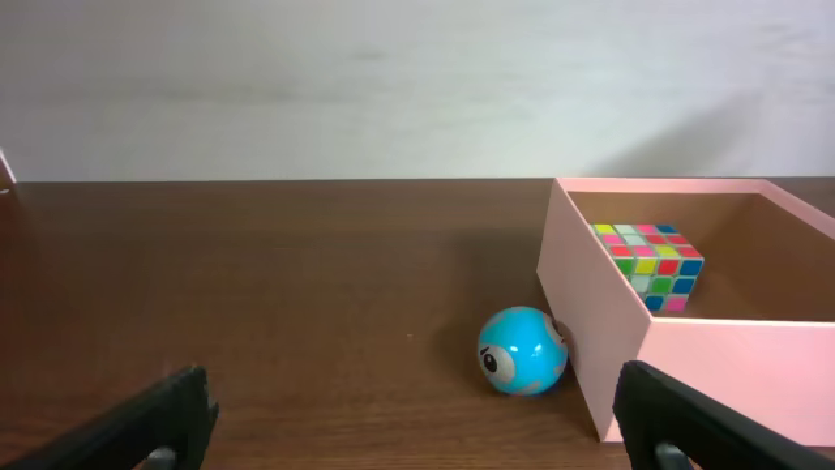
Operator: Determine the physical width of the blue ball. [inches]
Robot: 2.2
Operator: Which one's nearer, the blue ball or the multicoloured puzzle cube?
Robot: blue ball
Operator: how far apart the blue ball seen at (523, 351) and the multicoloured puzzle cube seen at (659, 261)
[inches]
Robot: 6.3
